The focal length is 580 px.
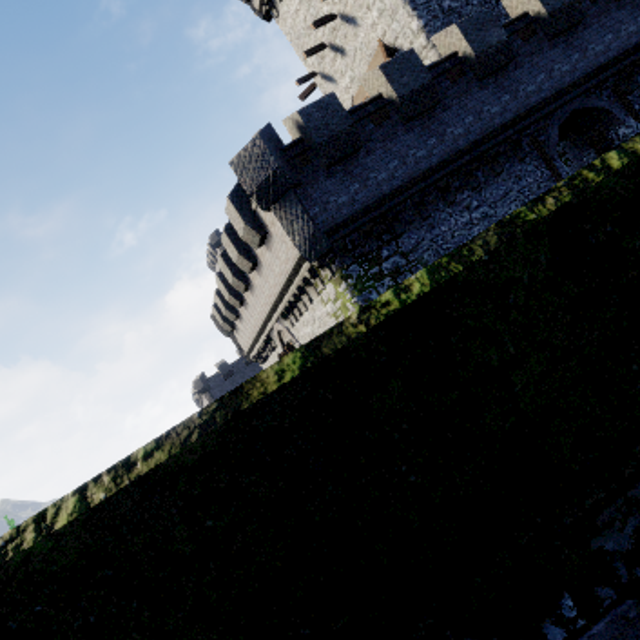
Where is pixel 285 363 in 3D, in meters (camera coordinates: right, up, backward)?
(-0.08, -0.10, -1.26)

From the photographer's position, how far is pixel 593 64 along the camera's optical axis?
21305mm

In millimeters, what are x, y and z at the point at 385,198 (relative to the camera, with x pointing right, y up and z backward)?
(1870, 3586, -18600)

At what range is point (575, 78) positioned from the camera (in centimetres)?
2097

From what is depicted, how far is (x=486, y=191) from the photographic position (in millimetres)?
19973

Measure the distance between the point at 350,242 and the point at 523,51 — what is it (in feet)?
28.4

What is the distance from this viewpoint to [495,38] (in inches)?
788

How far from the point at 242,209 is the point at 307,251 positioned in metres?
3.77

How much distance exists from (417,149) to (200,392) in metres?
51.2

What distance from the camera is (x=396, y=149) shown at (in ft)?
62.4

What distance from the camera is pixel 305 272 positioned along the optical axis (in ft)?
64.2

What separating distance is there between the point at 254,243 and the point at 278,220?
339 cm

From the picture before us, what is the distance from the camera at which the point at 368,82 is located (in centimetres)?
1973

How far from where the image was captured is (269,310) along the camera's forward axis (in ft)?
84.9

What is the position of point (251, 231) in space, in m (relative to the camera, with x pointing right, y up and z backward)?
(-2.50, 2.98, -20.57)

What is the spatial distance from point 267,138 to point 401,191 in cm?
439

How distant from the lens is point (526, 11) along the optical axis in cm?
2118
